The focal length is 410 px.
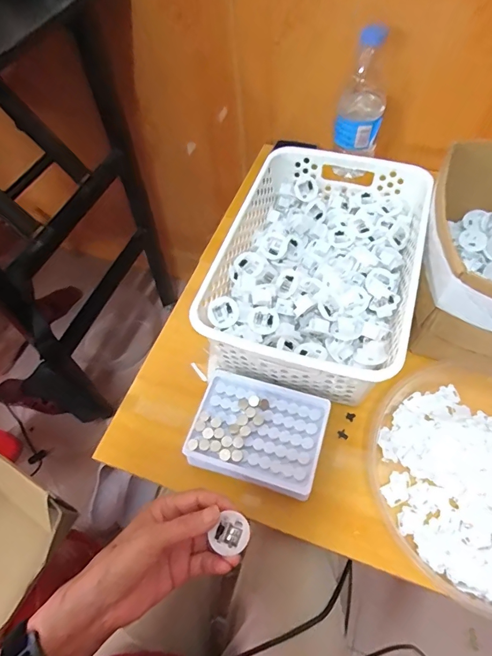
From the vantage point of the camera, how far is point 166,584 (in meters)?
0.331

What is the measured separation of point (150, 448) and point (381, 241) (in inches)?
14.43

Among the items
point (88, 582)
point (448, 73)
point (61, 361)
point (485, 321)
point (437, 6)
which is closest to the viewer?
point (88, 582)

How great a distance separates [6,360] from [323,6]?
3.304 ft

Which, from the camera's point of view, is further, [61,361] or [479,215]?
[61,361]

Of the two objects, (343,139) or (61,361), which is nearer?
(343,139)

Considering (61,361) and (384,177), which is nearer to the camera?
(384,177)

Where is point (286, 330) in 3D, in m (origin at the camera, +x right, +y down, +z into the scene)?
(0.041, 0.003, 0.418)

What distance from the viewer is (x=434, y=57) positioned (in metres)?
0.560

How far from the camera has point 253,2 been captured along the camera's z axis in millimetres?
582

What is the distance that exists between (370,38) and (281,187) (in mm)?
217

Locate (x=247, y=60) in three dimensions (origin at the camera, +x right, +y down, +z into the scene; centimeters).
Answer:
(0.2, -42.4, 64.6)

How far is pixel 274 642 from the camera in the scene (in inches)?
14.85

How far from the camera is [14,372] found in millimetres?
1104

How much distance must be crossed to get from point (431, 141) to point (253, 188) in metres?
0.353

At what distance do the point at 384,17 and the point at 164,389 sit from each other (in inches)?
22.22

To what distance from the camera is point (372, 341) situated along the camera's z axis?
0.410m

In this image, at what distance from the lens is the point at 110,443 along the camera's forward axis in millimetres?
453

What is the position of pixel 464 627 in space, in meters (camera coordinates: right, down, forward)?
(0.392, 0.538, 0.733)

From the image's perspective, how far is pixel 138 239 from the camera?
2.858ft

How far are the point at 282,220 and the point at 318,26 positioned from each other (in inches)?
11.50

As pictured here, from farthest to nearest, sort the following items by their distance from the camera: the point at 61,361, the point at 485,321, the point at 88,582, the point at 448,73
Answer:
the point at 61,361 → the point at 448,73 → the point at 485,321 → the point at 88,582

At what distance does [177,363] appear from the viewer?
0.503m
